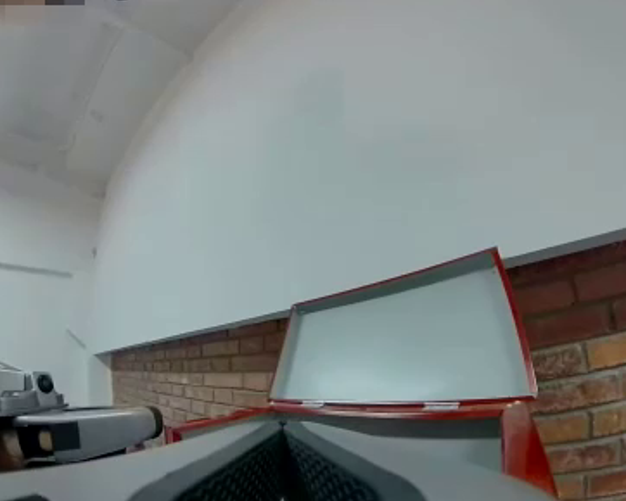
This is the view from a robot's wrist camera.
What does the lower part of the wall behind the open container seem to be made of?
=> Brick and mortar
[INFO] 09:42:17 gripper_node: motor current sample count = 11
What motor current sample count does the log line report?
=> The log line reports a motor current sample count of 11.
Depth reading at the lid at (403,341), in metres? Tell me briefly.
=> Close to 0.355 m.
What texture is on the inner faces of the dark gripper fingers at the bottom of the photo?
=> A fine, bumpy grid-like texture
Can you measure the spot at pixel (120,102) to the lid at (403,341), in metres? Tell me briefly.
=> Best guess: 2.351 m.
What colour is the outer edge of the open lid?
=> The outer edge of the open lid is red.
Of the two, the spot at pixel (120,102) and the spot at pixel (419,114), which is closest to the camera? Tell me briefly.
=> The nearer one is the spot at pixel (419,114).
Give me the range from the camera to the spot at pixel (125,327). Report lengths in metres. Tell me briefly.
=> Around 1.149 m.
